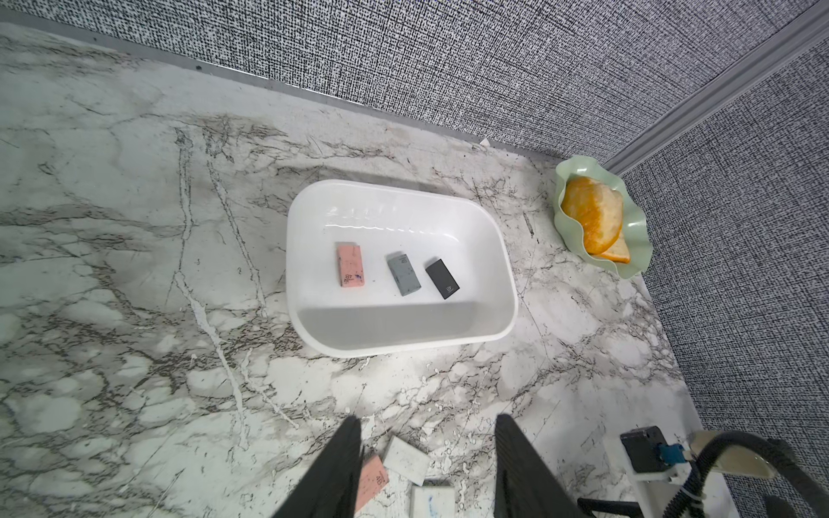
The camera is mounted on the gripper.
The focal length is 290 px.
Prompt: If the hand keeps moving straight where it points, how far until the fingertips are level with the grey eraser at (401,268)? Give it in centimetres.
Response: 23.8

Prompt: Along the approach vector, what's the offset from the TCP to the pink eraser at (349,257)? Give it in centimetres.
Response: 22.2

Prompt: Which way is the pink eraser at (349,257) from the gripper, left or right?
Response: left

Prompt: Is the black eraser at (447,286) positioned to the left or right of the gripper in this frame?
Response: right

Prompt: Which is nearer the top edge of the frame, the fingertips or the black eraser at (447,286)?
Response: The black eraser at (447,286).

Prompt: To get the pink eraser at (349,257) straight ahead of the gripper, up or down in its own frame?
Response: down

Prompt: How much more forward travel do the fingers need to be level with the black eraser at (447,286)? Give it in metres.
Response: 0.245

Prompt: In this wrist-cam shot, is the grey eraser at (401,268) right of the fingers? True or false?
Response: False.

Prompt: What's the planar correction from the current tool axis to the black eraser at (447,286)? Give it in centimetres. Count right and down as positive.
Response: 2.9, 9.8

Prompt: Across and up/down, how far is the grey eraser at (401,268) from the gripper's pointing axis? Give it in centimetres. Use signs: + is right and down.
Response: -2.5, 7.1

